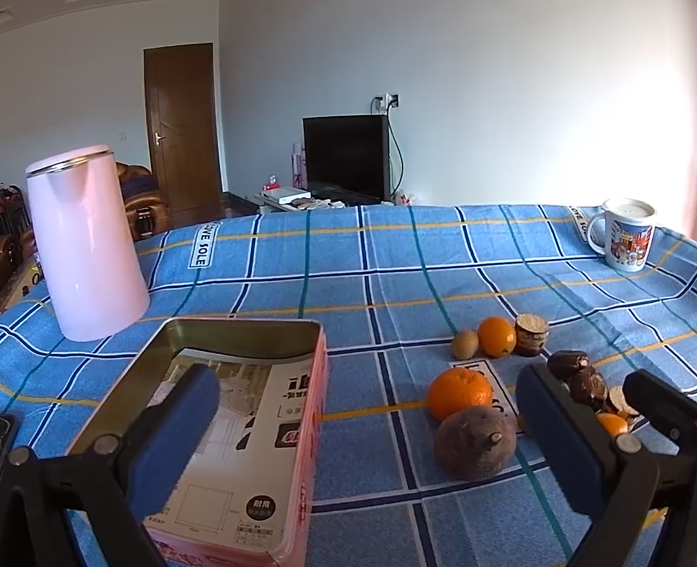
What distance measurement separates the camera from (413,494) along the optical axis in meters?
0.19

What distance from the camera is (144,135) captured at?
11.320ft

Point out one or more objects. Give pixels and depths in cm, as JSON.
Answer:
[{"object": "dark snack cakes", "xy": [582, 383], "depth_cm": 22.5}]

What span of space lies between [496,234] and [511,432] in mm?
387

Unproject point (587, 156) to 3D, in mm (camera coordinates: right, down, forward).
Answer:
(856, -447, 1024)

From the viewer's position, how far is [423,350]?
12.73 inches

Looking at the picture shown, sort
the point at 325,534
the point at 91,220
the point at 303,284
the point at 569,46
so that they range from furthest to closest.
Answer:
1. the point at 569,46
2. the point at 303,284
3. the point at 91,220
4. the point at 325,534

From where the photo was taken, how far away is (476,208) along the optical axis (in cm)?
54.1

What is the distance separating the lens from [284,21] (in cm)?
228.8

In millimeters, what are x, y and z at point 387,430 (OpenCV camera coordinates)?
(27, 105, 240)

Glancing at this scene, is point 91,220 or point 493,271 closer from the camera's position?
point 91,220

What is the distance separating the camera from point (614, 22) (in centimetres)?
71.3

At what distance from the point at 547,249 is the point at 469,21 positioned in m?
1.29

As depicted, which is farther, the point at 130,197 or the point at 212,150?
the point at 212,150

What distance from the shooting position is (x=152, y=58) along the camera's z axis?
123.75 inches

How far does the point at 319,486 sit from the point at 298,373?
111 millimetres

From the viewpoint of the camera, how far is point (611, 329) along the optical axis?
31.0 centimetres

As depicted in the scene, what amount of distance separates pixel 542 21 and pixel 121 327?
1541mm
